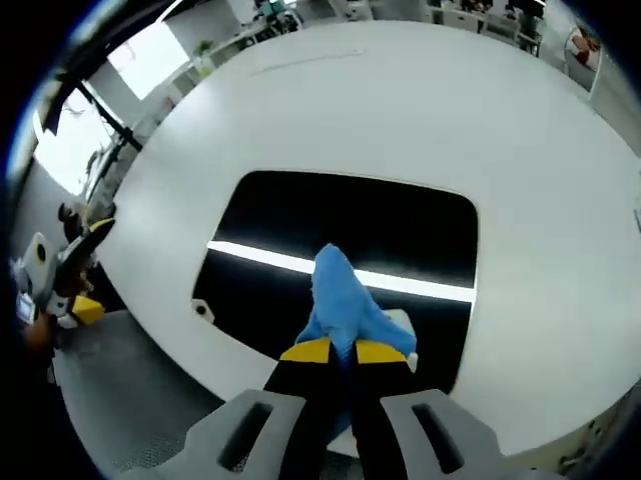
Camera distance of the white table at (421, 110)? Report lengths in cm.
20.0 centimeters
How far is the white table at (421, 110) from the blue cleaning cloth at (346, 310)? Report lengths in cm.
23.9 centimeters
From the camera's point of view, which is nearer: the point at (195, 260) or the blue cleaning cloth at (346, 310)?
the blue cleaning cloth at (346, 310)
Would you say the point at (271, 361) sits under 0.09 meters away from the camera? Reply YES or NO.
NO
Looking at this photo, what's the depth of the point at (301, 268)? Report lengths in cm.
15.5 centimeters
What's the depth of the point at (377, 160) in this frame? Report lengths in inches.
7.2 inches
